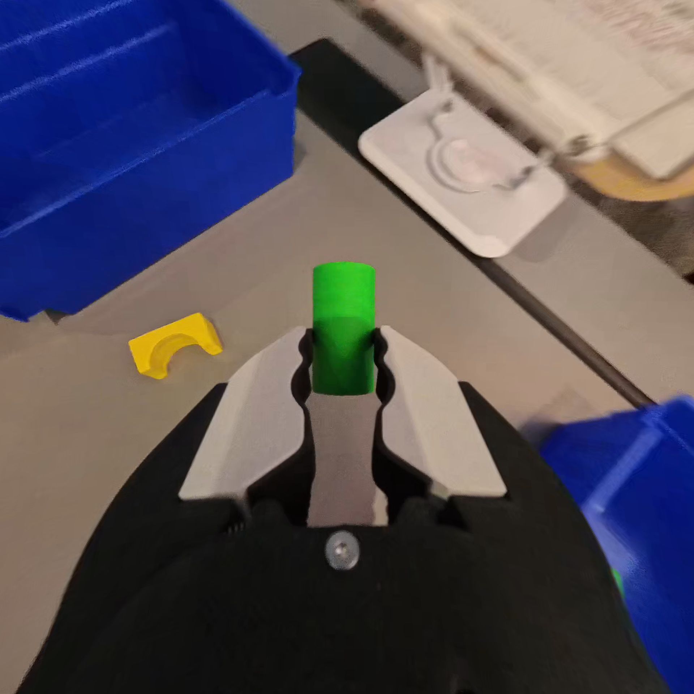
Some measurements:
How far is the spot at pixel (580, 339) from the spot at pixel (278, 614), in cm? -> roughly 37.0 centimeters
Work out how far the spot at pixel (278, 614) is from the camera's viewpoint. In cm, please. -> About 4.3 centimeters.
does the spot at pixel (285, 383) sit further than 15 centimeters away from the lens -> no
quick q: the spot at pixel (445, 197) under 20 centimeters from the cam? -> no
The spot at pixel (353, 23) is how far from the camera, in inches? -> It's roughly 16.2 inches from the lens.
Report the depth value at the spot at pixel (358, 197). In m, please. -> About 0.333 meters.
